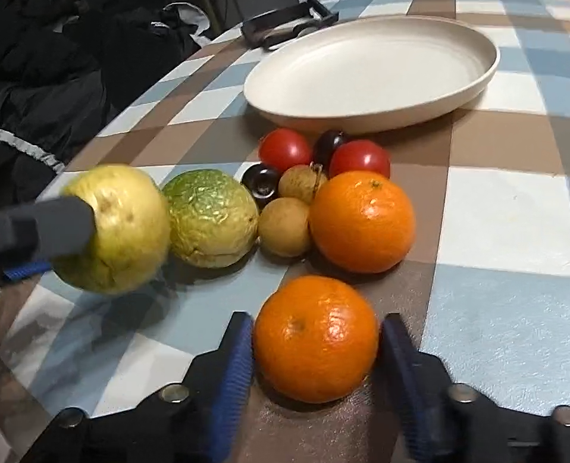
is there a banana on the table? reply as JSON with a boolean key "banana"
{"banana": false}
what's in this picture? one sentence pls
A gripper's jaws are around an orange citrus fruit on a checked tablecloth, with other small fruits and an empty plate behind it.
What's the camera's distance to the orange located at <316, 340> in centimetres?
11.0 cm
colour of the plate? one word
White
